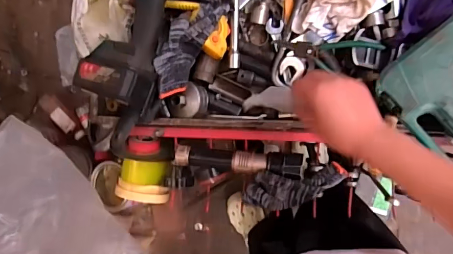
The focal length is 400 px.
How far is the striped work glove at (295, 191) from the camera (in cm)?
65.1
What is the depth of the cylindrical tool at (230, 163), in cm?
66.0
